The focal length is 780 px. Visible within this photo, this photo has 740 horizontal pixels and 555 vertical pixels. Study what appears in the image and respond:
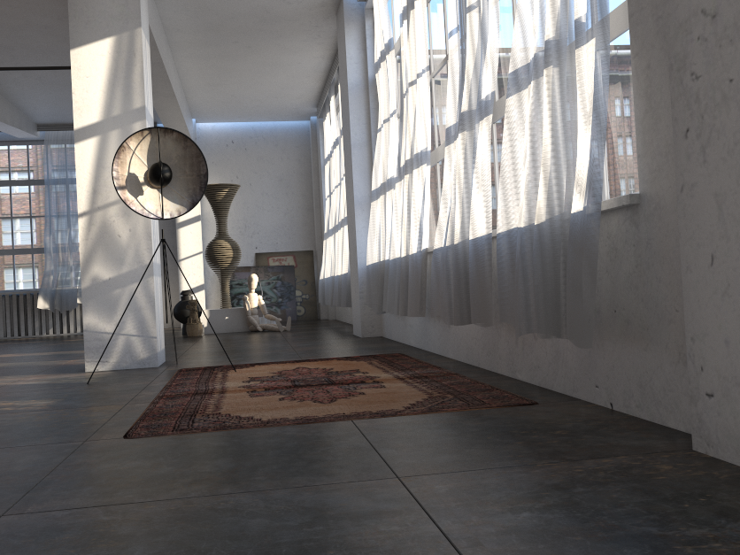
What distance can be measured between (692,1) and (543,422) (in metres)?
1.60

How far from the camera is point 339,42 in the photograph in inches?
376

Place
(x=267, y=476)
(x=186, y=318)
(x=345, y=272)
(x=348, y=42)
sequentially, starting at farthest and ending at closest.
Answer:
(x=186, y=318), (x=345, y=272), (x=348, y=42), (x=267, y=476)

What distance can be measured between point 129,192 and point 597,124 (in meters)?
4.15

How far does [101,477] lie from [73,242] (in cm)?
1317

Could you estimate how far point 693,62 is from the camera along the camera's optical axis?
2332mm

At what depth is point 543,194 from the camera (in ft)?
11.0

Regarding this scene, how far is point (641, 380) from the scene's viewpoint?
3.01 meters

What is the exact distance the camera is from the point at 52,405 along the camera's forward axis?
4439mm

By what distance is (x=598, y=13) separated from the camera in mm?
3039

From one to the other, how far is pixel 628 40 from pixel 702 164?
1.10m

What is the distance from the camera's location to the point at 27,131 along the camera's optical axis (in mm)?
14058

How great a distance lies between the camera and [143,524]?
198cm

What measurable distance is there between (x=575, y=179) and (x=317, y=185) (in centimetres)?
1250

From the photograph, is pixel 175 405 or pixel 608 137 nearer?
pixel 608 137

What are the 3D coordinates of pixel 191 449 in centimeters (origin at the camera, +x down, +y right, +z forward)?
(64, -66, 293)

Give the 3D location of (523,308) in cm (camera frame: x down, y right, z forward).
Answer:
(14, 69, 354)

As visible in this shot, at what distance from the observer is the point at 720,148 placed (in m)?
2.22

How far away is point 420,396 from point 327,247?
9606 mm

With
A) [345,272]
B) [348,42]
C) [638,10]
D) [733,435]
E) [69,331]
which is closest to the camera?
[733,435]

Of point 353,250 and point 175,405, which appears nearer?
point 175,405

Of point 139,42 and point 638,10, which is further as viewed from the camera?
point 139,42

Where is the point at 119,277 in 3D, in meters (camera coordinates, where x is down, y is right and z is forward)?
(0.00, -2.10, 6.58)
